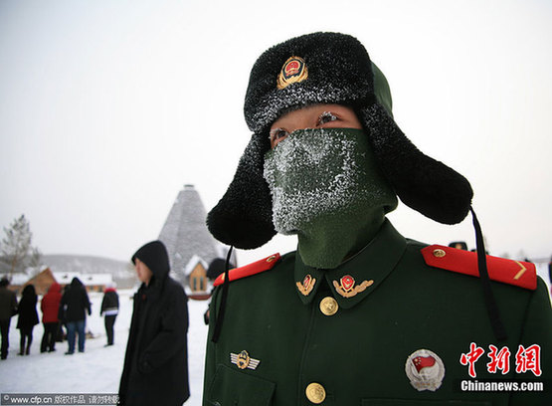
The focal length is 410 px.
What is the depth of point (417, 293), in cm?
51.3
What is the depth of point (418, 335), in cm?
48.6
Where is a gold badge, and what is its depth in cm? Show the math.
Pixel: (350, 286)
Endpoints: (334, 287), (373, 282)
Size in the image = √((373 - 334)² + (287 - 282)²) = 39 px
Real size ≈ 5.2 cm
Depth = focal length × real size / size in the image = 410 × 5.2 / 39 = 54.7 cm
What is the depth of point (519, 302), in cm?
46.8
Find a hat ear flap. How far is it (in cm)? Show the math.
Pixel: (416, 171)
Endpoints: (360, 110), (462, 219)
Size in the image = √((462 - 360)² + (219 - 110)²) = 149 px
Real size ≈ 19.6 cm
Depth = focal length × real size / size in the image = 410 × 19.6 / 149 = 53.9 cm
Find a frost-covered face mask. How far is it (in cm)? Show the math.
Pixel: (327, 192)
Endpoints: (308, 128), (345, 256)
Size in the image = √((345 - 308)² + (256 - 128)²) = 133 px
Real size ≈ 17.8 cm
Depth = focal length × real size / size in the image = 410 × 17.8 / 133 = 54.9 cm
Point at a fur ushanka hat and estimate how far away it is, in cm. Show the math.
Pixel: (328, 85)
Endpoints: (247, 122), (467, 182)
Size in the image = √((467 - 247)² + (182 - 122)²) = 228 px
Real size ≈ 33.3 cm
Depth = focal length × real size / size in the image = 410 × 33.3 / 228 = 59.9 cm
